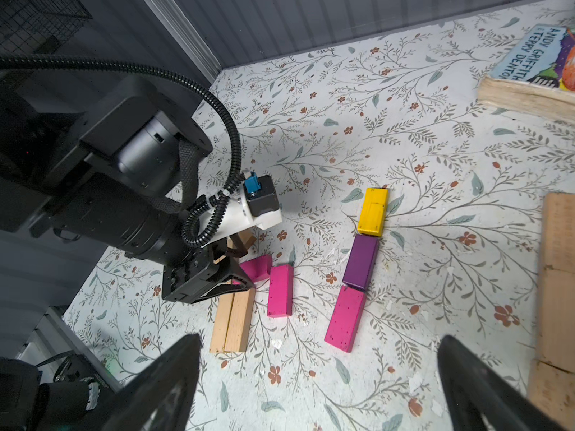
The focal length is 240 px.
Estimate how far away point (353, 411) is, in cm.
24.1
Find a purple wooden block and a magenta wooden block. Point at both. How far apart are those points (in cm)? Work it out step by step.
Purple wooden block: at (365, 246), depth ≈ 29.7 cm
Magenta wooden block: at (348, 307), depth ≈ 27.3 cm
Offset in the image plane ≈ 6.6 cm
Depth offset = 29.7 - 27.3 = 2.4 cm
Total distance = sqrt(offset in the image plane^2 + depth offset^2) = sqrt(6.6^2 + 2.4^2) = 7.0 cm
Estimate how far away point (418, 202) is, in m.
0.310
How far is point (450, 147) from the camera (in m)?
0.327
